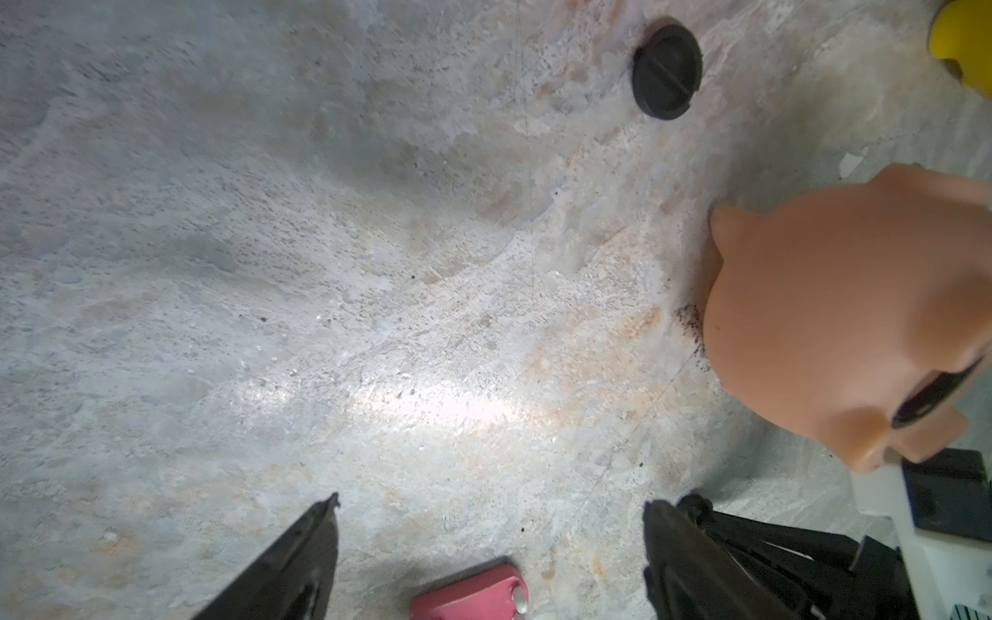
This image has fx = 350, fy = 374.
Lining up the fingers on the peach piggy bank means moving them 0.142 m to the right and 0.026 m up.
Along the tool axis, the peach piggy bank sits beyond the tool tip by 0.059 m.
